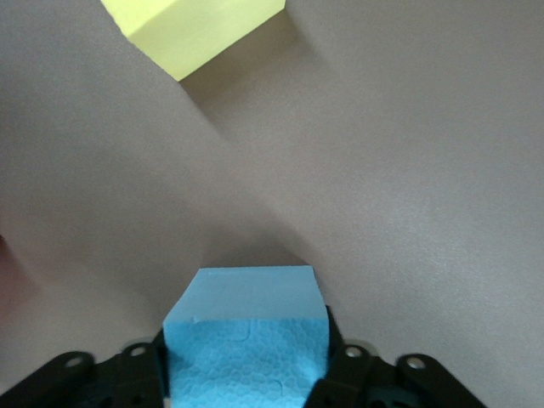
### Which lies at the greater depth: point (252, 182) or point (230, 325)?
Point (252, 182)

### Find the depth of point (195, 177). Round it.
17 cm

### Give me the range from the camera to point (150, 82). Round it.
16 cm

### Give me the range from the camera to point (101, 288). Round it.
18 cm

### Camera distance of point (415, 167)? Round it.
17 cm

